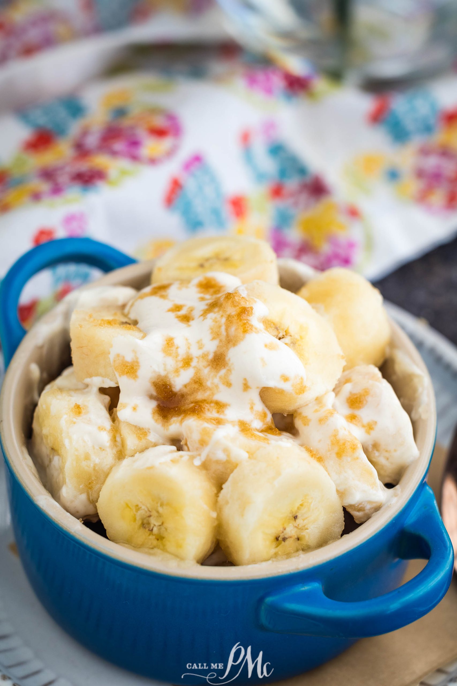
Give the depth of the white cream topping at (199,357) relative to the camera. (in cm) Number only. 25.8
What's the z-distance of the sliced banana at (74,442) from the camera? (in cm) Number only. 25.2
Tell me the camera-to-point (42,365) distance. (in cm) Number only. 28.6
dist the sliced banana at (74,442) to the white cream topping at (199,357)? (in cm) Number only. 3.5
